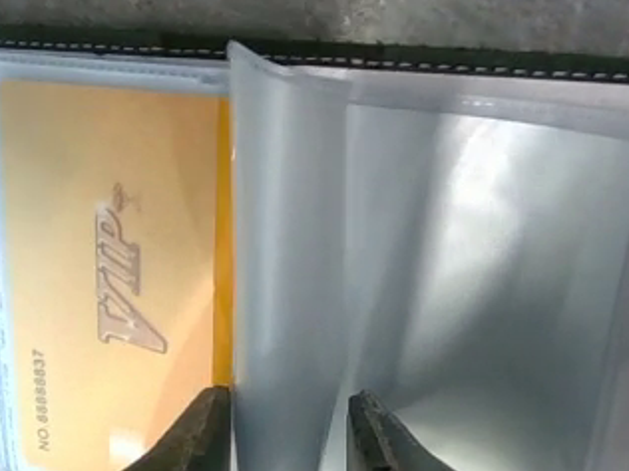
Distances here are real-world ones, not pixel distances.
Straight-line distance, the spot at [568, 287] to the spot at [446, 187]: 2.5 cm.
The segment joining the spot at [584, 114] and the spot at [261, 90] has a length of 5.3 cm.
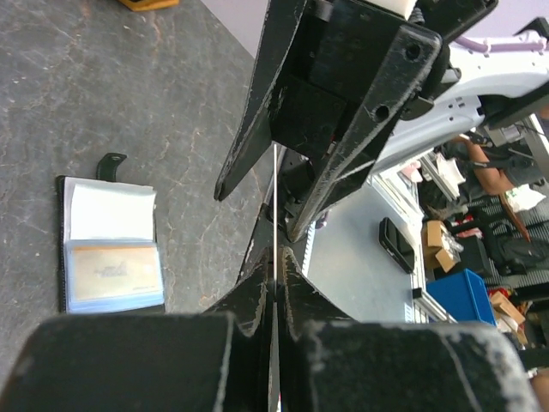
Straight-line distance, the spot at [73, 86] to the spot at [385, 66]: 38.9 cm.
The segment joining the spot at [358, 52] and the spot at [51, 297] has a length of 33.1 cm.
